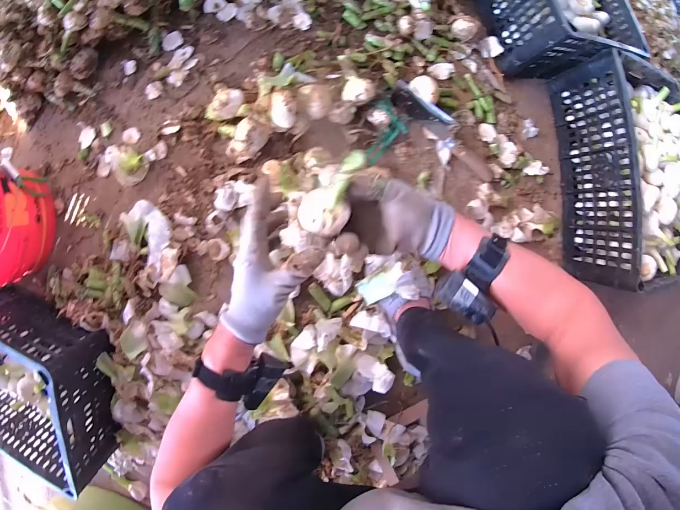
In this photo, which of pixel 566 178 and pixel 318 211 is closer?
pixel 318 211

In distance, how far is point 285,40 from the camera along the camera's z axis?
491 mm

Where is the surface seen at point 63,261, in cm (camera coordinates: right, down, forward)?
(-50.1, 1.6, 46.6)

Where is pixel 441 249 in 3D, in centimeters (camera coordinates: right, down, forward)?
(11.1, -0.6, 36.2)

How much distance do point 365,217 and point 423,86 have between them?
0.952 ft

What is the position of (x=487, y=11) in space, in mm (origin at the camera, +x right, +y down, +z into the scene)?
(301, -473, 491)

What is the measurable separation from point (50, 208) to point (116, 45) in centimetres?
33.0

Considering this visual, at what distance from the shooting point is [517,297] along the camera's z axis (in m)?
0.331

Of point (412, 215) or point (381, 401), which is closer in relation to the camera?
point (412, 215)

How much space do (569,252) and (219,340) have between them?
25.48 inches

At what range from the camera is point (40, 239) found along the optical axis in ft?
1.404

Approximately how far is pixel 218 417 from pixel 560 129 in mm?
748

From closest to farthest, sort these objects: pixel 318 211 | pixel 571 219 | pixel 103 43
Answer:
1. pixel 318 211
2. pixel 103 43
3. pixel 571 219

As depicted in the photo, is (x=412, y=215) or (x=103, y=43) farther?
(x=103, y=43)

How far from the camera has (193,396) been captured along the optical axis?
0.302 metres

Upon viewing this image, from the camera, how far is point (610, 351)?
0.230 m

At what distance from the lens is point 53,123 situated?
447mm

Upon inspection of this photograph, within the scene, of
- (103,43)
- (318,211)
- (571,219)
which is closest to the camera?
(318,211)

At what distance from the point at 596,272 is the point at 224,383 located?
604 mm

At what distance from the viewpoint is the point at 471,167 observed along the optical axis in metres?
0.557

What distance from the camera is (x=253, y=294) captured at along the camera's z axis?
0.312m

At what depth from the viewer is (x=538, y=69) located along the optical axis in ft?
1.664

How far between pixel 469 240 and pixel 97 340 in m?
0.560
